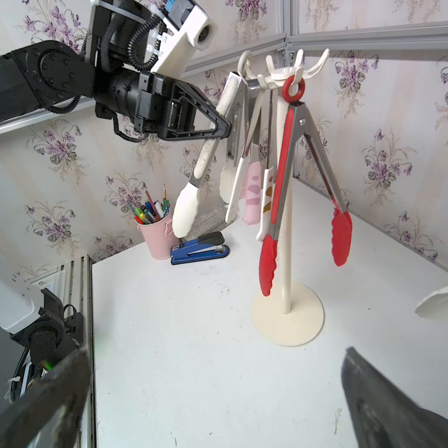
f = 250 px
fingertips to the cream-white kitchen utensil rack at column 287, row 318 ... 44 centimeters.
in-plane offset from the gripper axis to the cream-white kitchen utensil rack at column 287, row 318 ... Right by 15 centimeters / down by 29 centimeters.
